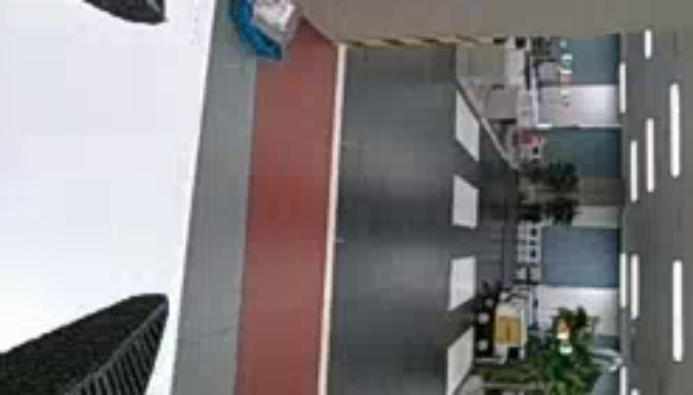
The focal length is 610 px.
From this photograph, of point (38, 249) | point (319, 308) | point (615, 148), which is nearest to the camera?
point (38, 249)

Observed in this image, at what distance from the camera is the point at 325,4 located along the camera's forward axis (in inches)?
100.73

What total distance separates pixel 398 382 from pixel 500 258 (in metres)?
7.118

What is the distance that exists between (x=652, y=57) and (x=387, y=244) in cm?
779.2

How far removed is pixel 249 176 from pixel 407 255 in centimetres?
258.1

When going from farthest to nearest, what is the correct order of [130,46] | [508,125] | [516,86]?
[508,125] > [516,86] > [130,46]

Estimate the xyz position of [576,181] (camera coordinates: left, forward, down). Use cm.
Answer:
(-533.0, 1378.1, -35.6)

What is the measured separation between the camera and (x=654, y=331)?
9283mm

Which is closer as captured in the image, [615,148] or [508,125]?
[508,125]

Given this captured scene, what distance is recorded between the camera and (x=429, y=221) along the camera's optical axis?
5538mm

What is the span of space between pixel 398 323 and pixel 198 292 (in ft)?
9.057

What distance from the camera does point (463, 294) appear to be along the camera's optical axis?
24.350 feet

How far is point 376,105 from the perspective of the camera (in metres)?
3.844

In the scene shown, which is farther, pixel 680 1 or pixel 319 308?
pixel 319 308

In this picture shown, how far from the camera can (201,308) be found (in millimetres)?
2055

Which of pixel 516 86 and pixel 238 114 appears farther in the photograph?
pixel 516 86

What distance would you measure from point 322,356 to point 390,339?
1350 mm

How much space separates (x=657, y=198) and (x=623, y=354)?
446.7 cm

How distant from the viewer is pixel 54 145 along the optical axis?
41.5 centimetres

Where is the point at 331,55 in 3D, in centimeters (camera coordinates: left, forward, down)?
(7.4, 306.0, -71.8)

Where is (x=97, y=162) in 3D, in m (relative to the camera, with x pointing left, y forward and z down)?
(0.176, 0.450, -0.026)

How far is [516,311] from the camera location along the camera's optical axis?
8381 mm

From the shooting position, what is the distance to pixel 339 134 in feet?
10.563
